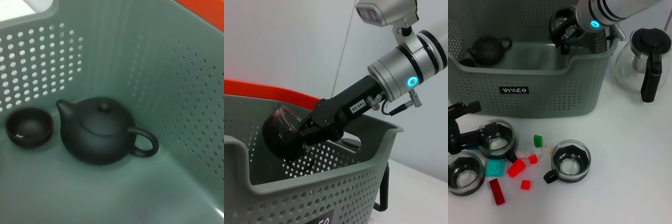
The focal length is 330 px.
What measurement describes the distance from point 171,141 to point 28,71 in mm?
168

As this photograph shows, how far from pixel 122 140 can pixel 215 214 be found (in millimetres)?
119

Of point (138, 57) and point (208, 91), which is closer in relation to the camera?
point (208, 91)

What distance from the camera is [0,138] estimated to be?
1.199 feet

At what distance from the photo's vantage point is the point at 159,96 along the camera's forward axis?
348 mm

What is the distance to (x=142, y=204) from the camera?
0.333m

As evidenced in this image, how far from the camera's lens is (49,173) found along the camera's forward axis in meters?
0.345

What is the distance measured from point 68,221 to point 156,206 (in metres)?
0.086

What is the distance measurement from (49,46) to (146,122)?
0.443ft

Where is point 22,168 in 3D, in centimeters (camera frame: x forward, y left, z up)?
(34.5, 8.9, -5.6)

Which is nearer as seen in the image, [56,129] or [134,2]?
[134,2]

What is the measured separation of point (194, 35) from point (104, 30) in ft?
0.355

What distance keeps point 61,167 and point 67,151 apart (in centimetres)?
2.1

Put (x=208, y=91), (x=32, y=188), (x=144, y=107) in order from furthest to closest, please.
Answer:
1. (x=144, y=107)
2. (x=32, y=188)
3. (x=208, y=91)

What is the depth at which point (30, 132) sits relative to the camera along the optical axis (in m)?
0.364

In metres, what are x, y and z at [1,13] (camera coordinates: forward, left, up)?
(0.484, 0.153, 0.138)

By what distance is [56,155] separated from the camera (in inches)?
14.16

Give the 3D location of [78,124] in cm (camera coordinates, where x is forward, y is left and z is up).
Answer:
(33.6, 3.3, -1.2)

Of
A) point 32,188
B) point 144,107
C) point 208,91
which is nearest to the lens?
point 208,91

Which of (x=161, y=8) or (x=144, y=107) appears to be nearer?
(x=161, y=8)

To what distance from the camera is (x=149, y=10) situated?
30.6cm

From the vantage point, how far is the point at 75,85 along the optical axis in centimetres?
40.1

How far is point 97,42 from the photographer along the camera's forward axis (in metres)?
0.365
